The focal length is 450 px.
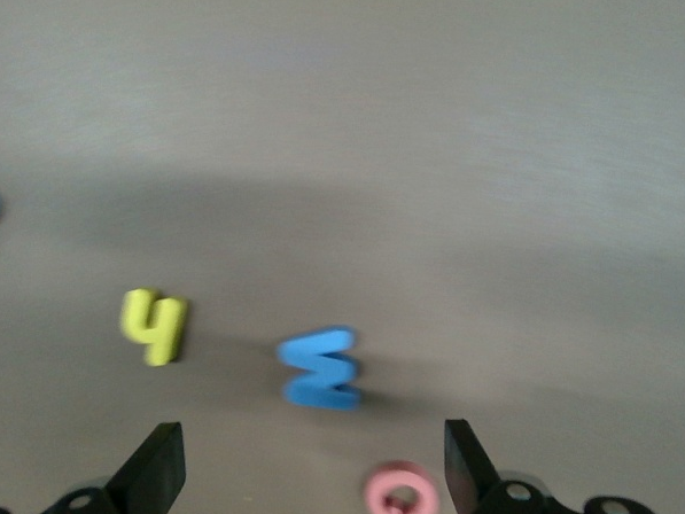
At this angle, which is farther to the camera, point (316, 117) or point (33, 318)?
point (33, 318)

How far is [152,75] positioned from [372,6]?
9.8cm

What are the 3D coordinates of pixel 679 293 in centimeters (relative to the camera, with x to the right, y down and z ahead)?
(14.6, 1.6, 18.9)

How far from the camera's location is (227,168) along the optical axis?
0.20m

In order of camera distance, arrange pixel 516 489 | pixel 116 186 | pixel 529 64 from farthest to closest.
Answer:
pixel 116 186 > pixel 529 64 > pixel 516 489

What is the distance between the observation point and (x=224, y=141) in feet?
0.64

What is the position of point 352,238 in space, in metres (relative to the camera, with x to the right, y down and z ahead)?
(0.005, -0.008, 0.197)

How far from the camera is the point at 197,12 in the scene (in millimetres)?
188

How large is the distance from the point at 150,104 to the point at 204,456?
169mm

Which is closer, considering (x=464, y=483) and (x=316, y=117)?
(x=464, y=483)

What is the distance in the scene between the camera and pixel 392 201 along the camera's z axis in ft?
0.63

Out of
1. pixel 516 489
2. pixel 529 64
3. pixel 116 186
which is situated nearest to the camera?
pixel 516 489

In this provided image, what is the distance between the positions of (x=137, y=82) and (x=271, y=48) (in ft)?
0.20

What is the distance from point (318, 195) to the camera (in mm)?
196

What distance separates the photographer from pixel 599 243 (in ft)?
0.62

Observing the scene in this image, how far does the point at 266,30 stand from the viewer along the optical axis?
0.19 meters

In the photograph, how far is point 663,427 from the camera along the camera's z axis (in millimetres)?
198

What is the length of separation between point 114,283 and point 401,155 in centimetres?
14.5

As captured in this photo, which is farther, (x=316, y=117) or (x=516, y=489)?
(x=316, y=117)

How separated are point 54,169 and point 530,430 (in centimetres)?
25.1

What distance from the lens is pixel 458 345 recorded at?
0.657ft

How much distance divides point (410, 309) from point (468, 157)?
2.77 inches

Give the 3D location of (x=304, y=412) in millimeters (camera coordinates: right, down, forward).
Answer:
(-18, 75, 212)
